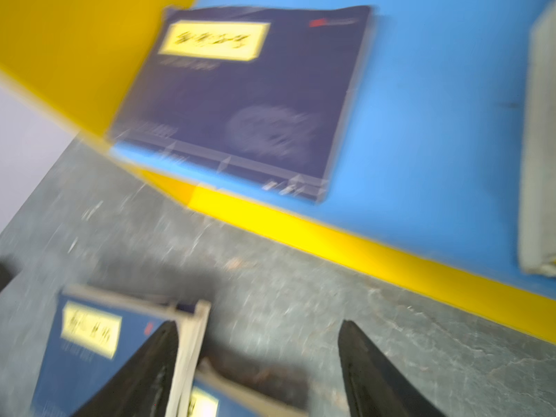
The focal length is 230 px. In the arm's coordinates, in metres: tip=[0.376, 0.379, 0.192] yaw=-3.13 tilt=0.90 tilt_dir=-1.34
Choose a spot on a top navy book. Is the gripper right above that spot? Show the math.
Top navy book: pixel (240, 94)
Spot straight below the gripper: (298, 316)
Error right in the picture ≈ -0.016 m
Error up in the picture ≈ 0.147 m
Picture right, in the arm's axes = (cos(yaw), sin(yaw)) = (cos(-3.13), sin(-3.13)) = (-1.000, -0.012)
Picture up, in the arm's axes = (-sin(yaw), cos(yaw)) = (0.012, -1.000)
Move = error right × picture right + error up × picture up = -0.016 × (-1.000, -0.012) + 0.147 × (0.012, -1.000) = (0.018, -0.147) m
Goal = tip + move = (0.376, 0.379) + (0.018, -0.147) = (0.394, 0.232) m
Distance to move = √(0.018² + (-0.147)²) = 0.148 m
Lined up (within 0.02 m)? 0.148 ≥ 0.02, so no
